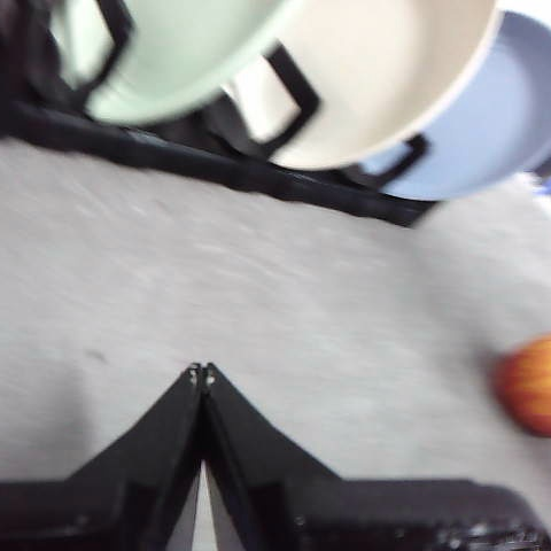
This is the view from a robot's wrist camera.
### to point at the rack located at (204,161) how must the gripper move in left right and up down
Right: 0.00 metres and up: 0.02 metres.

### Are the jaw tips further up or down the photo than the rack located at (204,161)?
Down.

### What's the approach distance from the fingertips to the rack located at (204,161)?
About 0.23 metres.

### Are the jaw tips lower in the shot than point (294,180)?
Yes.

